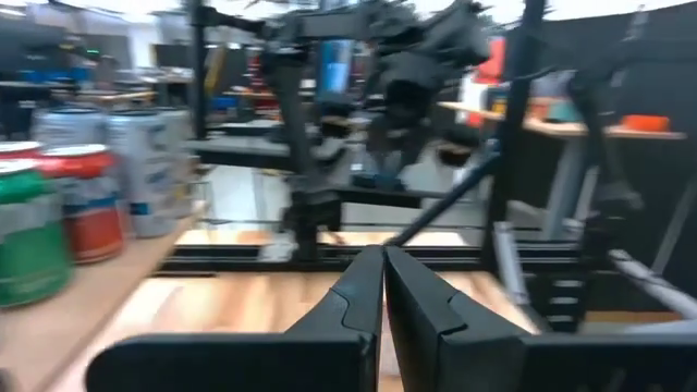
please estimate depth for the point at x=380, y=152 39.6 cm
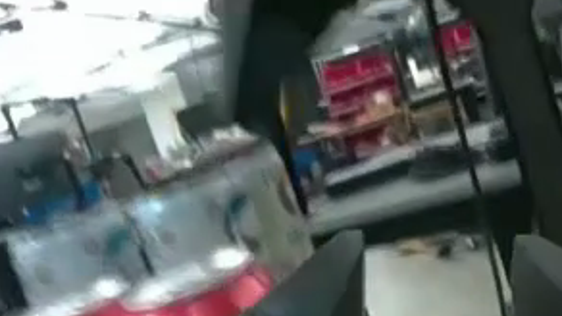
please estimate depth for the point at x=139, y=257 33.0 cm
